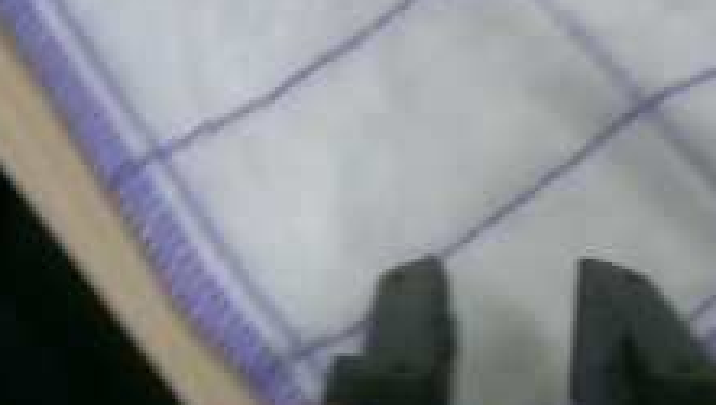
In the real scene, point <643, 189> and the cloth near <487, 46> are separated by 2 in, point to point.
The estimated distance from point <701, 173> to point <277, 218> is 3 in.
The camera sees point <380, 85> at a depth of 6 in.
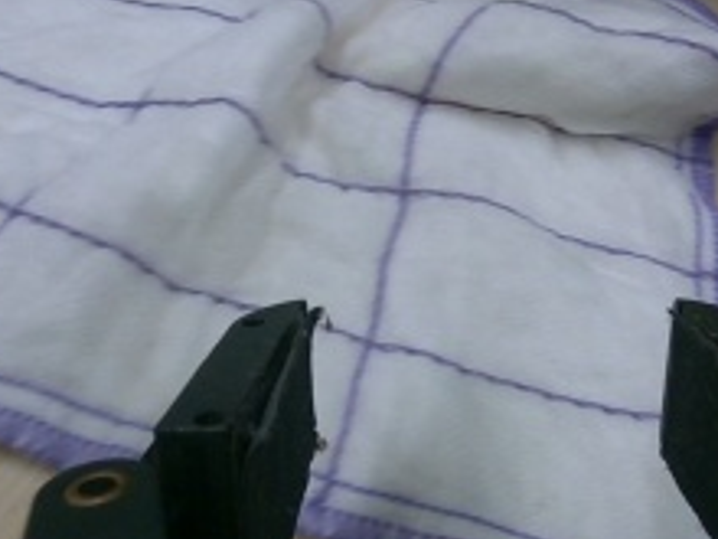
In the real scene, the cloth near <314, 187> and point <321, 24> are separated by 2 in, point to point.
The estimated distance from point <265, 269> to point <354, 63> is 3 in.
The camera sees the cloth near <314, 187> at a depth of 7 in.
